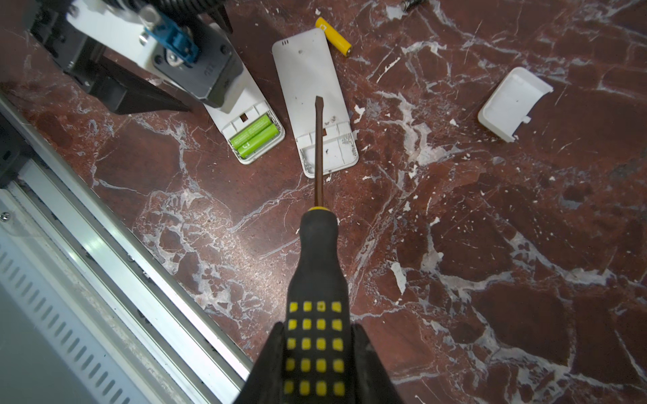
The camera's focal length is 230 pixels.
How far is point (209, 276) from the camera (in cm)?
22.8
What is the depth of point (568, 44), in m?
0.21
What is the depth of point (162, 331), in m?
0.23
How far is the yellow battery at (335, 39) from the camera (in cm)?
23.0
